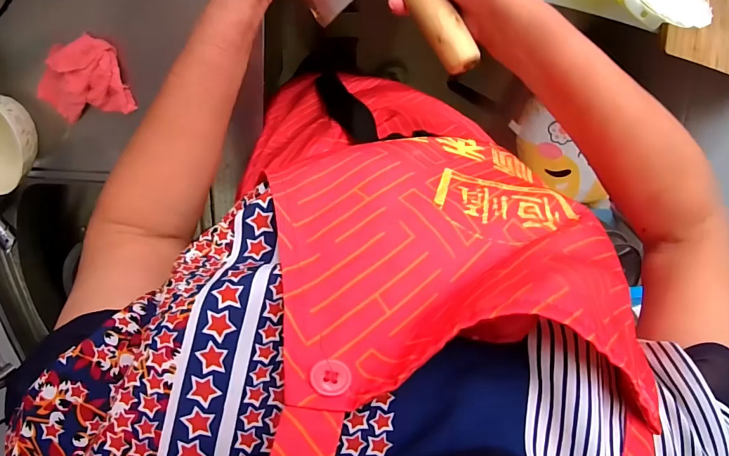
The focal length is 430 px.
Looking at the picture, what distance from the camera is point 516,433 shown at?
0.540ft

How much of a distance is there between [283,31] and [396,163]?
41.59 inches

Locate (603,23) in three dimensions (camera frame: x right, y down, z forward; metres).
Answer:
(0.324, -0.245, 0.454)

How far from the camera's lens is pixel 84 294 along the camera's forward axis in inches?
9.10

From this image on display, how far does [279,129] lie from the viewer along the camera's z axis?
51.3 centimetres

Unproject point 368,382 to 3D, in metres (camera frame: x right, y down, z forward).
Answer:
(0.004, 0.064, 0.171)

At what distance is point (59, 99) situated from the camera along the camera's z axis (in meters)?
0.44

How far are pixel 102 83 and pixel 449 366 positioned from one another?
486 millimetres

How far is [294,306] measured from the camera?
0.18 metres

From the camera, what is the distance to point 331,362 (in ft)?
0.56

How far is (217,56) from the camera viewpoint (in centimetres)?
28.6

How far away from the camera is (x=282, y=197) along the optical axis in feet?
0.74

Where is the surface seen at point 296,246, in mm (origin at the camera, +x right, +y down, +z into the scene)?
(-32, 9, 205)

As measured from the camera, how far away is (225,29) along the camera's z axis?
28.0 centimetres
